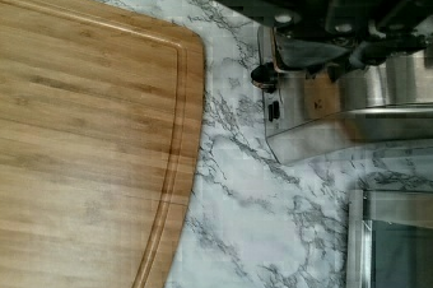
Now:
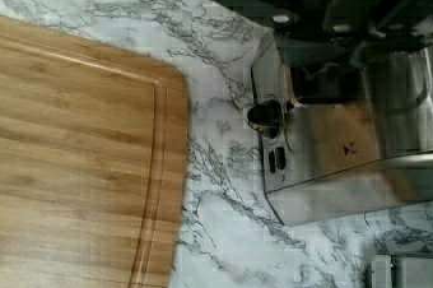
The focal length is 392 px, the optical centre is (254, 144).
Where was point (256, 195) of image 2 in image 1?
[260, 140]
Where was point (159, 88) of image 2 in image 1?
[181, 50]
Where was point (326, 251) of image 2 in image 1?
[316, 186]
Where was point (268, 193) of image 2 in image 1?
[267, 137]
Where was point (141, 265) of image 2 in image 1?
[169, 189]
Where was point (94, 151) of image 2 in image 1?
[131, 100]
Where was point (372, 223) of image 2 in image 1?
[357, 166]
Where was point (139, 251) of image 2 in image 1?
[167, 178]
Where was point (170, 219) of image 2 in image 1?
[190, 155]
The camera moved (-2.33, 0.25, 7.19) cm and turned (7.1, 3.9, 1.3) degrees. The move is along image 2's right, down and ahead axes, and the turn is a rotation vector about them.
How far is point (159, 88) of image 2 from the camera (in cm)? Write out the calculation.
In image 1: (181, 50)
Lens distortion: small
With the camera's turn undone = (181, 50) rotated by (-7.1, -3.9, -1.3) degrees = (153, 101)
Disparity in y = 101 - 88 = 13 px
Pixels from centre = 101 - 144 = -43 px
Depth = (focal length × move down - pixels from centre × move ahead) / disparity = (392 × 0.25 - (-43) × 7.19) / 13 = (98 - (-309.17)) / 13 = 407.17 / 13 = 31.3 cm
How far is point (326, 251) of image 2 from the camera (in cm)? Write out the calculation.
In image 1: (316, 186)
Lens distortion: small
With the camera's turn undone = (316, 186) rotated by (-7.1, -3.9, -1.3) degrees = (291, 234)
Disparity in x = 291 - 326 = -35 px
Pixels from centre = 291 - 254 = 37 px
Depth = (focal length × move right - pixels from centre × move ahead) / disparity = (392 × (-2.33) - 37 × 7.19) / (-35) = (-913.36 - 266.03) / (-35) = -1179.39 / (-35) = 33.7 cm
